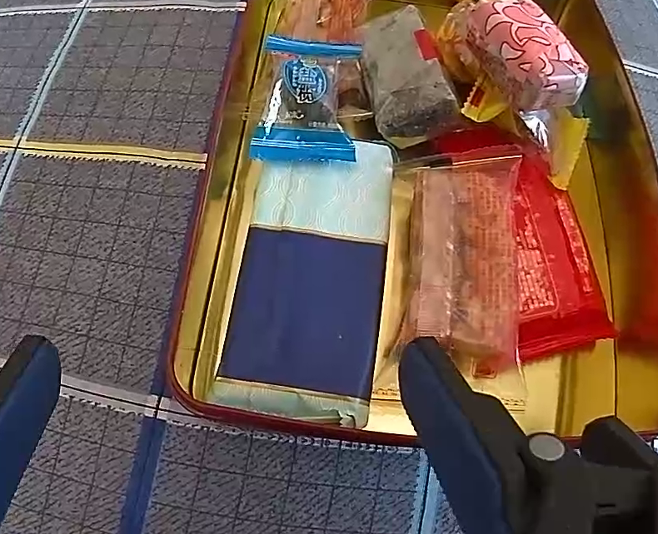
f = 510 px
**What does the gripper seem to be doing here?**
It seems to be picking up or placing wrapped snacks in a tray.

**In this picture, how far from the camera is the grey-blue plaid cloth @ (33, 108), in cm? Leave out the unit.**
22.9

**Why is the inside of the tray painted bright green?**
It isn't green; the inside of the tray is a shiny gold colour.

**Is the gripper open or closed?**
The gripper is open, with its fingers spread apart.

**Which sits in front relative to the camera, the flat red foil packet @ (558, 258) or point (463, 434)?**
point (463, 434)

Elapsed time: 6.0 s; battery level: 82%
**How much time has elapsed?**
6.0 s

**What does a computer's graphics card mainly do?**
It mainly processes and renders images for the display.

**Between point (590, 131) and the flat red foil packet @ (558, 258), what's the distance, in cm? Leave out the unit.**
8.6

